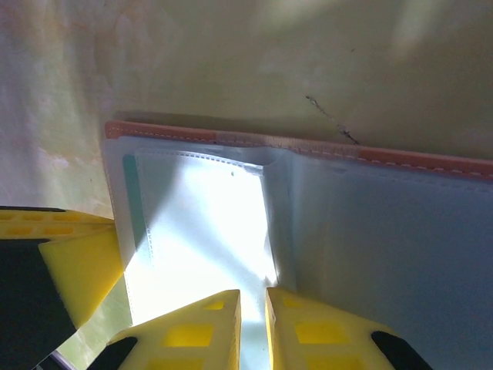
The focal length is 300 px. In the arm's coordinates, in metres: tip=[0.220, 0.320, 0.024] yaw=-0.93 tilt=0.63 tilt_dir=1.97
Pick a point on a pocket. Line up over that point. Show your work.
Pocket: pixel (208, 223)
Going straight down, the gripper lands at: (261, 296)
Error right in the picture ~ -0.018 m
Error up in the picture ~ 0.022 m
Picture right, in the arm's axes = (cos(yaw), sin(yaw)) = (cos(-0.93), sin(-0.93)) = (0.598, -0.802)
Picture up, in the arm's axes = (-sin(yaw), cos(yaw)) = (0.802, 0.598)
Move = error right * picture right + error up * picture up = -0.018 * (0.598, -0.802) + 0.022 * (0.802, 0.598) = (0.007, 0.028) m
New position = tip + move = (0.220, 0.320) + (0.007, 0.028) = (0.227, 0.348) m
Distance to move = sqrt(0.007**2 + 0.028**2) = 0.029 m
Lined up already (within 0.02 m)? 0.029 >= 0.02, so no
